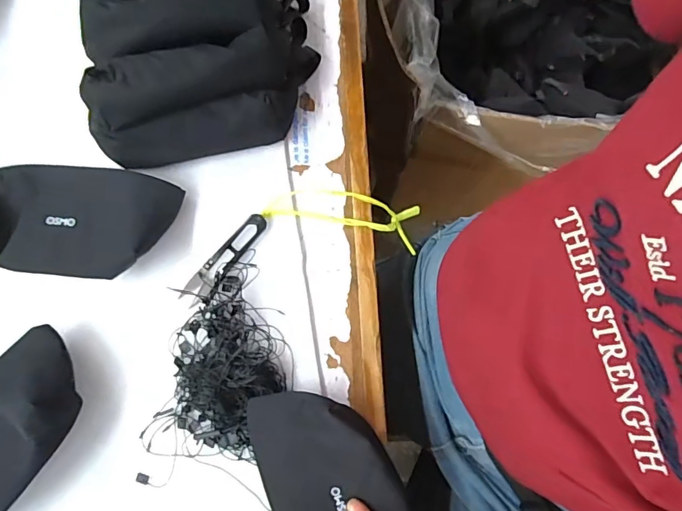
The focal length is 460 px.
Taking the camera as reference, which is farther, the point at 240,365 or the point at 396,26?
the point at 396,26

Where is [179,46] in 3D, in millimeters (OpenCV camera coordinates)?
(-137, -177, 385)

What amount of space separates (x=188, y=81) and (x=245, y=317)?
0.669 feet

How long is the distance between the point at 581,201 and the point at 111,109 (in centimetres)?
36.2

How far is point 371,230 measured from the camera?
1.406 ft

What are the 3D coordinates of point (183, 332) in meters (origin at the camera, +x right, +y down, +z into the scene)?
(-0.139, 0.068, 0.402)

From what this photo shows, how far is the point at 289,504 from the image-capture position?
0.355 m

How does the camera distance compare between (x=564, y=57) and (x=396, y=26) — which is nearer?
(x=396, y=26)

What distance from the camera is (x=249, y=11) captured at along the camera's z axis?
39.6 cm

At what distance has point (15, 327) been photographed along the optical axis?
413 mm

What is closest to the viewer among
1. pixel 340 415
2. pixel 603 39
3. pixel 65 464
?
pixel 340 415

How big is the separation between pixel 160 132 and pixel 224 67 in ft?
0.263

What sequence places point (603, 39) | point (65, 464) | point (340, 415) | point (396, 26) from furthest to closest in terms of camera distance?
point (603, 39) → point (396, 26) → point (65, 464) → point (340, 415)

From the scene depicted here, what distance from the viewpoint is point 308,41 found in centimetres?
47.1

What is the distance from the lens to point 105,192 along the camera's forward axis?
1.324 feet

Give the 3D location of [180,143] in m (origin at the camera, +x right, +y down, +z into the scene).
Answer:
(-0.146, -0.102, 0.411)

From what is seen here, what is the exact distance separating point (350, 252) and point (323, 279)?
0.036 metres

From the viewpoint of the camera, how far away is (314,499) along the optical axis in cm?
35.5

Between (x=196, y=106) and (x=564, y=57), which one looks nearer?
(x=196, y=106)

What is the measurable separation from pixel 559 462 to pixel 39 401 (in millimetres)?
370

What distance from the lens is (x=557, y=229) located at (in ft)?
0.940

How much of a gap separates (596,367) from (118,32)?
0.434 m

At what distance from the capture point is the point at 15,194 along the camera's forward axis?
406mm
